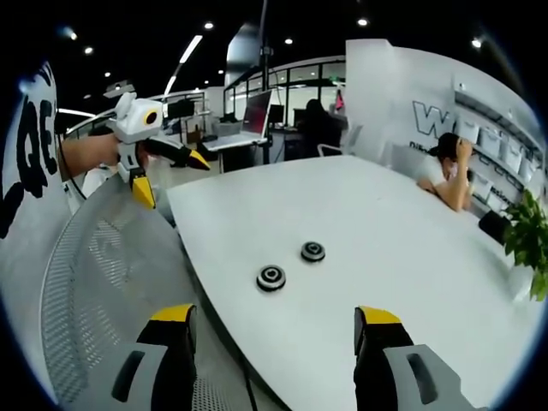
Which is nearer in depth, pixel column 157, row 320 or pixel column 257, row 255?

Between pixel column 157, row 320 and pixel column 257, row 255, the one that comes first in depth is pixel column 157, row 320.

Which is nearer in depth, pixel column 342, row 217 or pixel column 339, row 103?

Between pixel column 342, row 217 and pixel column 339, row 103, the one that comes first in depth is pixel column 342, row 217.

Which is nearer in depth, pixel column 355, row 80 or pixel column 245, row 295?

Between pixel column 355, row 80 and pixel column 245, row 295, the one that comes first in depth is pixel column 245, row 295.

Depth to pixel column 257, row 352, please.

The photo places pixel column 257, row 352 at a depth of 173 mm.

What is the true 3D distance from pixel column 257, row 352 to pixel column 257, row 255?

Measured in 3D, the distance from pixel column 257, row 352 to pixel column 257, row 255 is 171 mm.

